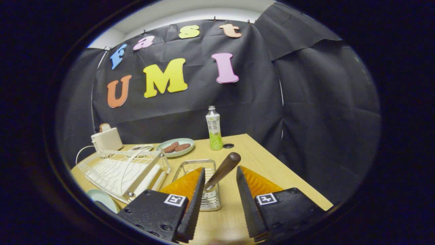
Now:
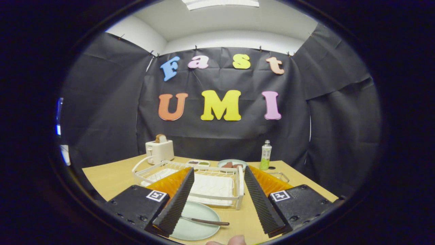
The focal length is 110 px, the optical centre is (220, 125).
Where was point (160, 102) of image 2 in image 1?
[108, 91]
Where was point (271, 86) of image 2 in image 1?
[224, 49]
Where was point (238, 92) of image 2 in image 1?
[182, 60]
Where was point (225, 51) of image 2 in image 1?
[173, 27]
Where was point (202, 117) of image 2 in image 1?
[145, 95]
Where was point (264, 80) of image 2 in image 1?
[216, 44]
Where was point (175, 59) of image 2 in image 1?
[123, 47]
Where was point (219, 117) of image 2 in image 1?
[162, 91]
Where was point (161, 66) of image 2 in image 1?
[111, 57]
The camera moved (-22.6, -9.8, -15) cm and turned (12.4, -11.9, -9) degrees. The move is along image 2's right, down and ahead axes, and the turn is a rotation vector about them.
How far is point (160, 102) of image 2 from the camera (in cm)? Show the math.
Same point in image 1: (108, 91)
Lens distortion: too large to triangulate
Estimated depth ~ 95.2 cm
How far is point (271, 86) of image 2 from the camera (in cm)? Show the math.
Same point in image 1: (224, 49)
Lens distortion: too large to triangulate
Estimated depth ~ 95.0 cm
